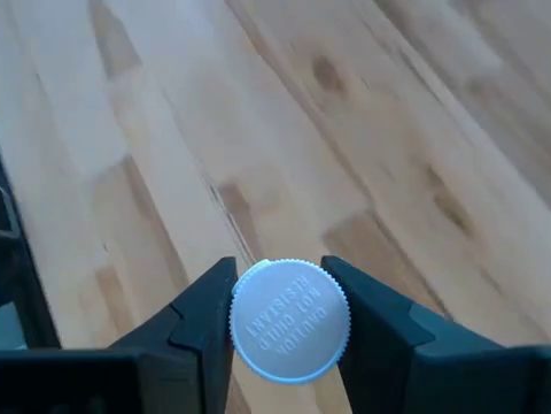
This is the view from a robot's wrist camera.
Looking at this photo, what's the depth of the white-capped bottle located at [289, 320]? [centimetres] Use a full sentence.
From the viewpoint of this photo, the white-capped bottle located at [289, 320] is 8.3 cm away.
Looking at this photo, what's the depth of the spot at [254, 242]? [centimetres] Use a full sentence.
From the viewpoint of this photo, the spot at [254, 242] is 24.8 cm away.
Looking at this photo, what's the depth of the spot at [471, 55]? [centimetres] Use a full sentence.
From the viewpoint of this photo, the spot at [471, 55] is 27.7 cm away.
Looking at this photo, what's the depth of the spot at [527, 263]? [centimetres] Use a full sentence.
From the viewpoint of this photo, the spot at [527, 263] is 23.6 cm away.
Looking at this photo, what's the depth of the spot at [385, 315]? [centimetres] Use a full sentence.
From the viewpoint of this photo, the spot at [385, 315] is 7.1 cm away.
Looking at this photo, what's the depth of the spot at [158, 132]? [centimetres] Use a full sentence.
From the viewpoint of this photo, the spot at [158, 132] is 27.5 cm away.
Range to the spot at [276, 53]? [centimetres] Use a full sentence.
Relative to the camera, the spot at [276, 53] sits at a depth of 28.8 cm.
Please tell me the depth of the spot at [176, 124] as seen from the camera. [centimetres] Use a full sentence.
The spot at [176, 124] appears at a camera distance of 27.6 cm.
